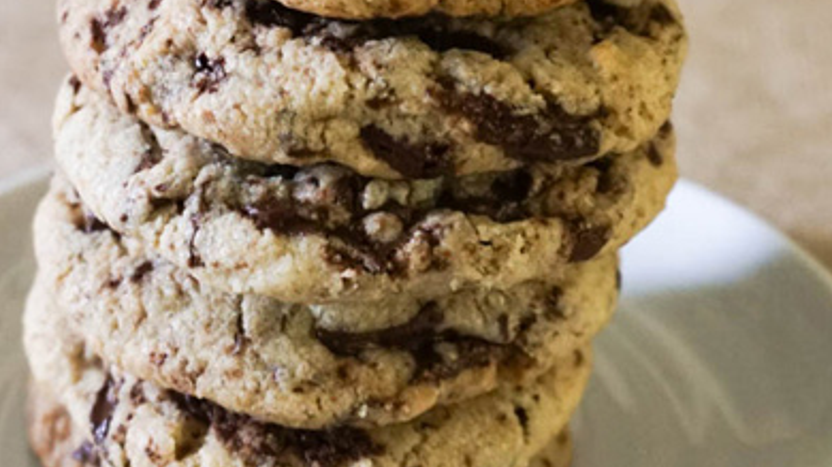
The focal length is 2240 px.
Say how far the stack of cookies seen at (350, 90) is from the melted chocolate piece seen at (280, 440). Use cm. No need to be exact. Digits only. 6
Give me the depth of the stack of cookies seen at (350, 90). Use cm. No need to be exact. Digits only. 31
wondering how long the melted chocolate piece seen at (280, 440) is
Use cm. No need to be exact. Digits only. 3
